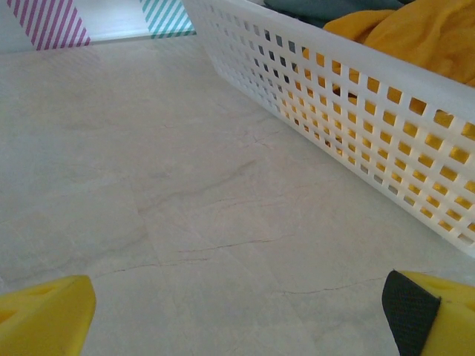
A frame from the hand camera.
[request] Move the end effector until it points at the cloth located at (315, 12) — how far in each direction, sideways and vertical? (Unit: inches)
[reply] right: 2.6, up: 3.6
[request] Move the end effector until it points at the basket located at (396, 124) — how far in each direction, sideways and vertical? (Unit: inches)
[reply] right: 2.8, up: 1.5
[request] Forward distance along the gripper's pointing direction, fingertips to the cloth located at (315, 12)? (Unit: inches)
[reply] 8.2
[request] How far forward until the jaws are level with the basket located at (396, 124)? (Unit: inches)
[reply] 2.4
